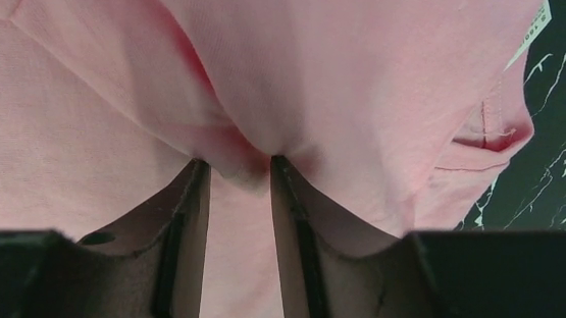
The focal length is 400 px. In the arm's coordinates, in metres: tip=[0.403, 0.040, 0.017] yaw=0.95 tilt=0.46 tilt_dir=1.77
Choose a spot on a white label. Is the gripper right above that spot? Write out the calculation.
White label: pixel (542, 18)
Where the gripper would land: (239, 164)
Offset right in the image: about 0.141 m
Offset up in the image: about 0.038 m
Image right, in the arm's axes = (cos(yaw), sin(yaw)) = (cos(0.95), sin(0.95)) = (0.582, 0.813)
Image up, in the arm's axes = (-sin(yaw), cos(yaw)) = (-0.813, 0.582)
Move = offset right * image right + offset up * image up = 0.141 * (0.582, 0.813) + 0.038 * (-0.813, 0.582) = (0.051, 0.137) m
Target = tip + move = (0.403, 0.040) + (0.051, 0.137) = (0.454, 0.177) m
Length of the move = sqrt(0.051^2 + 0.137^2) = 0.146 m
Lined up (within 0.02 m)? 0.146 >= 0.02, so no
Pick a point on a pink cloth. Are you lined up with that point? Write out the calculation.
Pink cloth: pixel (124, 20)
Where the gripper would land: (239, 164)
Offset right in the image: about -0.032 m
Offset up in the image: about 0.061 m
Image right, in the arm's axes = (cos(yaw), sin(yaw)) = (cos(0.95), sin(0.95)) = (0.582, 0.813)
Image up, in the arm's axes = (-sin(yaw), cos(yaw)) = (-0.813, 0.582)
Move = offset right * image right + offset up * image up = -0.032 * (0.582, 0.813) + 0.061 * (-0.813, 0.582) = (-0.068, 0.009) m
Target = tip + move = (0.403, 0.040) + (-0.068, 0.009) = (0.335, 0.049) m
Length of the move = sqrt((-0.068)^2 + 0.009^2) = 0.069 m
Lined up (within 0.02 m)? 0.069 >= 0.02, so no
